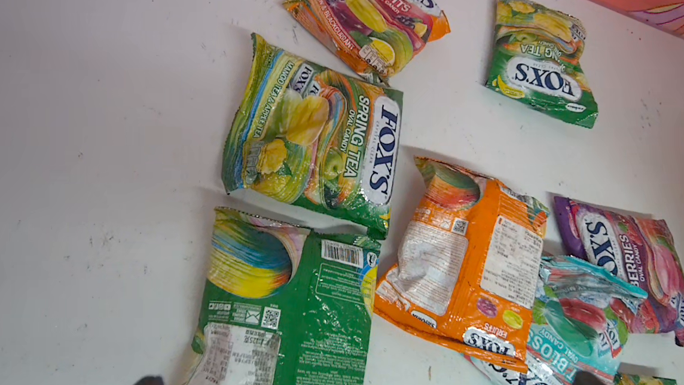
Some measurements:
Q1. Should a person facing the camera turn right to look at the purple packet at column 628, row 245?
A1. no

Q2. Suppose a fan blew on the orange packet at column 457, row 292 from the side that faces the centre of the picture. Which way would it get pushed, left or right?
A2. right

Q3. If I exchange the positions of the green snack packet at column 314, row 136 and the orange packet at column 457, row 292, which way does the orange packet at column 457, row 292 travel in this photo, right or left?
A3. left

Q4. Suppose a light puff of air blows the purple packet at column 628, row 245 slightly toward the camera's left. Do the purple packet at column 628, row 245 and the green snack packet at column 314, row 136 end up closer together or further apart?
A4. closer together

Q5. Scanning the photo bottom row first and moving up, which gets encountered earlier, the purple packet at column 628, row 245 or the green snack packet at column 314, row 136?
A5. the purple packet

